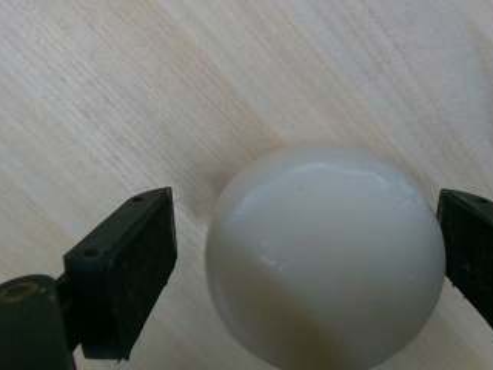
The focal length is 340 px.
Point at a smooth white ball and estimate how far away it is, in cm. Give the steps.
Pixel: (327, 258)
Edge pixels: (205, 256), (444, 256)
Apparent span = 444 - 205 = 239 px
True span: about 5.7 cm
Depth = focal length * true span / apparent span = 340 * 5.7 / 239 = 8.1 cm
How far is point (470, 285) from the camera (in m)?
0.080
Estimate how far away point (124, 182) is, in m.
0.121
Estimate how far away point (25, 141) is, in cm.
11.9
